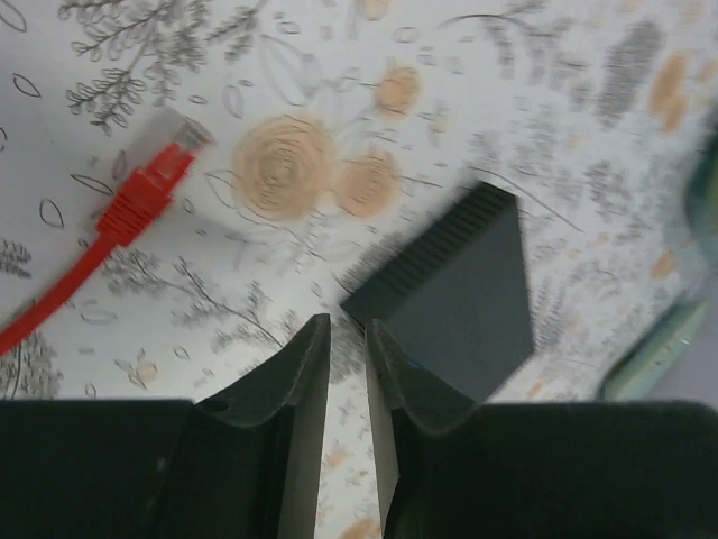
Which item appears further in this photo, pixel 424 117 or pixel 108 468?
pixel 424 117

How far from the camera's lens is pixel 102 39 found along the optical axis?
0.11m

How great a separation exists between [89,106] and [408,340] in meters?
0.16

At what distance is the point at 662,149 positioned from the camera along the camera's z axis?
0.34m

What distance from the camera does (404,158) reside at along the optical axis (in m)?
0.19

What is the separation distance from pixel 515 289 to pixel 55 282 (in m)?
0.23

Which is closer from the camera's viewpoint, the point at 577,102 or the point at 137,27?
the point at 137,27

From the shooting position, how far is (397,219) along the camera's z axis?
20.9cm

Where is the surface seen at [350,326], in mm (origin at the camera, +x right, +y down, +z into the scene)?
(0, 27, 227)

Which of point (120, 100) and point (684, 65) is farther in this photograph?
point (684, 65)

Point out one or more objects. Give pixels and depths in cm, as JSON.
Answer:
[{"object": "floral mat", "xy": [281, 67], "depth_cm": 14.3}, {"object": "switch", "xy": [454, 298], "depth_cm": 22.3}, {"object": "red plug", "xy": [152, 180], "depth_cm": 12.6}]

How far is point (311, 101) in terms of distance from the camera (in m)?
0.15

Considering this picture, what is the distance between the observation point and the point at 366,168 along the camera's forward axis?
18.4cm

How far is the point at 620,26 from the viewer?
237mm

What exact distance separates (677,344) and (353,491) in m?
0.56

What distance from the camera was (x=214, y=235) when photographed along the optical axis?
15.9cm

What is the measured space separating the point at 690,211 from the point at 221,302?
1.630 feet

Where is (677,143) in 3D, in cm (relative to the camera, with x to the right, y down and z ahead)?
(26.7, -10.7, 35.5)
